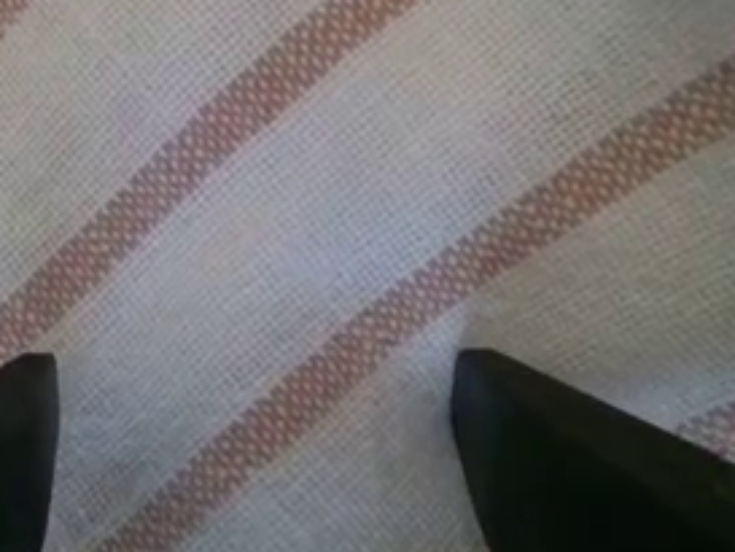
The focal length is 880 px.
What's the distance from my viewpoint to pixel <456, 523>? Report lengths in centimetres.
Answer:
11.3 centimetres
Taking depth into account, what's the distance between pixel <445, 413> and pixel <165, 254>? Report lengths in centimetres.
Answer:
4.0 centimetres
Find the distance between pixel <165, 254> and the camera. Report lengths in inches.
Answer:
4.3 inches
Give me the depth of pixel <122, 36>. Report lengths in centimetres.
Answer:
11.2 centimetres
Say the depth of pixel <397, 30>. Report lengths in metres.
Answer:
0.116 metres
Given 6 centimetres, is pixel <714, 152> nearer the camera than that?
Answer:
no
